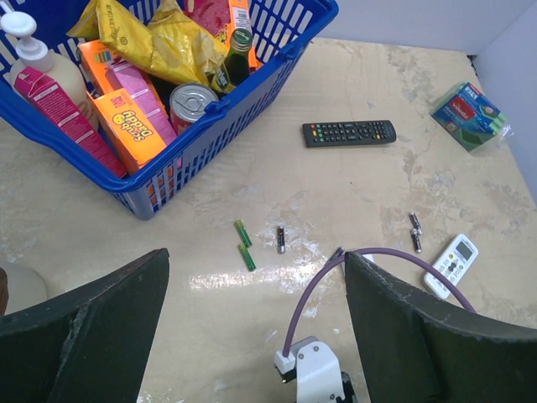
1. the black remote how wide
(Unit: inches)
1.8 inches.
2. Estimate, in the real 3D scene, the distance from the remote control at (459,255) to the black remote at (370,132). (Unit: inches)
10.7 inches.
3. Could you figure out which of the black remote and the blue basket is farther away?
The black remote.
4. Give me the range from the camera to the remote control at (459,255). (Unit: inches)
22.4 inches.
